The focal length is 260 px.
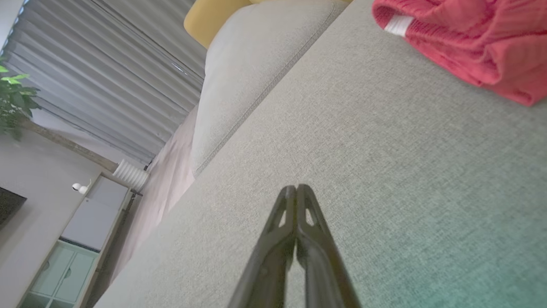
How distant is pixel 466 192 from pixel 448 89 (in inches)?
2.71

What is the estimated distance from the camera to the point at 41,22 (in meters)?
3.042

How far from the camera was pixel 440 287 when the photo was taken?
101 millimetres

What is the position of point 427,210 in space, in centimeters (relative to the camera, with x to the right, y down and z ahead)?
(7.6, 2.8, 12.0)

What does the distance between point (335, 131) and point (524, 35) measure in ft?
0.405

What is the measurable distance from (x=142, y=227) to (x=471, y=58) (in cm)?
254.8

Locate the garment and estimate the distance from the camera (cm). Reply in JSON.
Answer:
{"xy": [503, 25], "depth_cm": 9.5}

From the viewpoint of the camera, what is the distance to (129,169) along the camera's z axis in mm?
3213

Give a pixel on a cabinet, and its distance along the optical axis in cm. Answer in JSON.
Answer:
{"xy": [56, 289], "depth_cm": 177.7}

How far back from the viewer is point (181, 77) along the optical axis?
139.57 inches

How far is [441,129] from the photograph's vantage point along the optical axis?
0.452ft

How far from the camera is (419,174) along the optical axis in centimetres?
13.3

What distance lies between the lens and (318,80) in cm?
27.8

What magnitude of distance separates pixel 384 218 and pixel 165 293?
24.6 cm

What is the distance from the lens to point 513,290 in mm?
84

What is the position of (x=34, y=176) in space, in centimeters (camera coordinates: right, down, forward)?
(-239.6, 22.9, 269.7)

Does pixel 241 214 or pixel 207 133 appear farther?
pixel 207 133

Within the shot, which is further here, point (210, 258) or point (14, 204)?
point (14, 204)

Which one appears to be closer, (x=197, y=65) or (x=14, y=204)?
(x=14, y=204)
